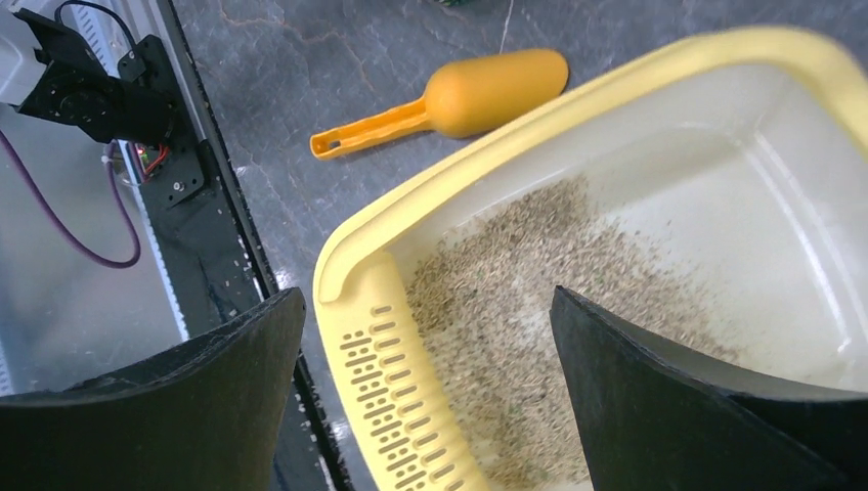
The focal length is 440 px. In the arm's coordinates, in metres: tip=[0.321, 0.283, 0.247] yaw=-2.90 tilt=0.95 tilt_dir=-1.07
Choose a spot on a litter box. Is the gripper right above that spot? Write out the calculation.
Litter box: pixel (712, 137)
Going straight down, the gripper lands at: (523, 272)
Offset right in the image ≈ 0.139 m
Offset up in the image ≈ 0.099 m
Image right, in the arm's axes = (cos(yaw), sin(yaw)) = (cos(-2.90), sin(-2.90)) = (-0.971, -0.239)
Image up, in the arm's axes = (-sin(yaw), cos(yaw)) = (0.239, -0.971)
Move = offset right × image right + offset up × image up = 0.139 × (-0.971, -0.239) + 0.099 × (0.239, -0.971) = (-0.111, -0.129) m
Goal = tip + move = (0.321, 0.283) + (-0.111, -0.129) = (0.210, 0.154) m
Distance to move = √((-0.111)² + (-0.129)²) = 0.170 m
Lined up (within 0.02 m)? 0.170 ≥ 0.02, so no
